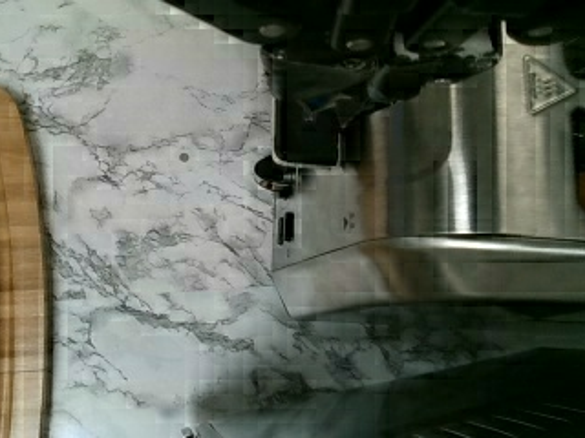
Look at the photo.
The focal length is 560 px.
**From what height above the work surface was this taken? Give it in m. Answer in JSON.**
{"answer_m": 0.352}

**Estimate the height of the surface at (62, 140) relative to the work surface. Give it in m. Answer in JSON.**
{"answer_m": 0.000}

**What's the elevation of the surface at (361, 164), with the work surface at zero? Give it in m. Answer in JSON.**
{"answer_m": 0.149}

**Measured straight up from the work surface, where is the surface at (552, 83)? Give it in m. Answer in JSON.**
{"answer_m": 0.188}

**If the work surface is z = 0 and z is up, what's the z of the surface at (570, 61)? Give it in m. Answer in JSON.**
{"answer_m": 0.189}

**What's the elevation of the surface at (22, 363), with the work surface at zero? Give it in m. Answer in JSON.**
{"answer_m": 0.018}

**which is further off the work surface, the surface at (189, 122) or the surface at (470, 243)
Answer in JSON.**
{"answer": "surface at (470, 243)"}

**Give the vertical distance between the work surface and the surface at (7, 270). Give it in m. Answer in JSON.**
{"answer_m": 0.017}

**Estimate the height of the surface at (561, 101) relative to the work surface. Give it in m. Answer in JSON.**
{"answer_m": 0.188}

